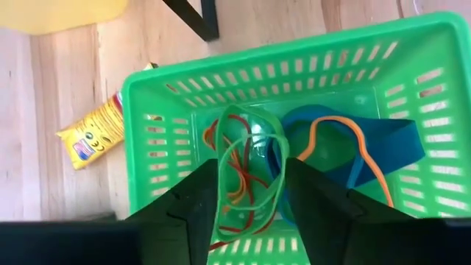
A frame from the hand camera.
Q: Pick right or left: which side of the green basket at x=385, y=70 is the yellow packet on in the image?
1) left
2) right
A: 1)
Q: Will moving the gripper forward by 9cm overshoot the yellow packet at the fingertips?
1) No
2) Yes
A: 2)
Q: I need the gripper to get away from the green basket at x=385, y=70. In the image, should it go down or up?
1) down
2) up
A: 1)
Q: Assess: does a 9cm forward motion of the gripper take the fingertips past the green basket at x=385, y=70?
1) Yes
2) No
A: 1)
